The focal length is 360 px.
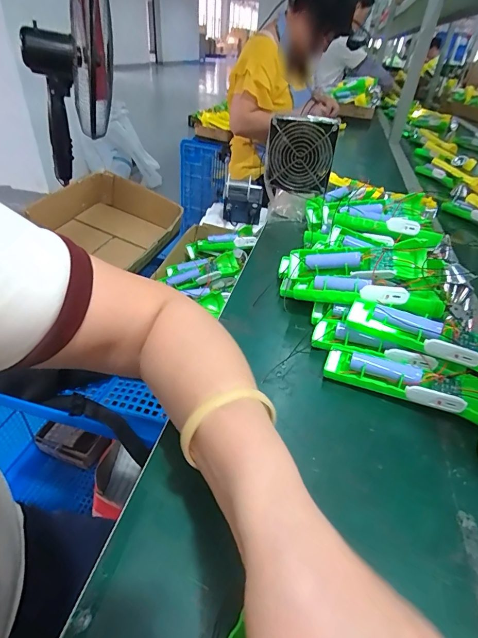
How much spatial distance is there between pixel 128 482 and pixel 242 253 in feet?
1.95

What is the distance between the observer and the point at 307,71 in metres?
1.50

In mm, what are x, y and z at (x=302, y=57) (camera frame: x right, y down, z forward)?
(257, -1056, 1464)

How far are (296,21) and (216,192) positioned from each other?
976 millimetres

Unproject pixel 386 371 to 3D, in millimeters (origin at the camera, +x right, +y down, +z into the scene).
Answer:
(147, 53, 362)

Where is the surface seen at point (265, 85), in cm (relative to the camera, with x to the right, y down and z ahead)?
(10.0, -87.9, 136.4)

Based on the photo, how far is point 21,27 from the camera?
1023mm

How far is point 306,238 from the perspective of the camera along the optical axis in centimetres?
56.6

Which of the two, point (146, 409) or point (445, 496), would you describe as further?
point (146, 409)

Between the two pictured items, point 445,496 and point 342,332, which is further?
point 342,332

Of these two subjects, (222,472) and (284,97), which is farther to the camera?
(284,97)

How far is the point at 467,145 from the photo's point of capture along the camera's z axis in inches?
60.81

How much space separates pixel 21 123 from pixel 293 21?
44.01 inches

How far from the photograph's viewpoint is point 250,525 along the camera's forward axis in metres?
0.15

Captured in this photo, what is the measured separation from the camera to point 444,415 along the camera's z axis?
34.9 cm

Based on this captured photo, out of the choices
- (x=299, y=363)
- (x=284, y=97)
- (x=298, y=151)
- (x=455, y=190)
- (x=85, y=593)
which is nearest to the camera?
(x=85, y=593)

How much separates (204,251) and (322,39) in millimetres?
1036

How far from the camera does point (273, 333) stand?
440mm

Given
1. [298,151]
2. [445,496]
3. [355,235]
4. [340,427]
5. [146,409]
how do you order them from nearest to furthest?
[445,496], [340,427], [355,235], [146,409], [298,151]

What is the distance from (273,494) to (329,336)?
0.915 feet

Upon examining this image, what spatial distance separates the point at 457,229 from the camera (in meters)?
0.83

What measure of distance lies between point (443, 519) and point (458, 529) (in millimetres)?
11

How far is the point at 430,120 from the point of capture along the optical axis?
201.6 cm
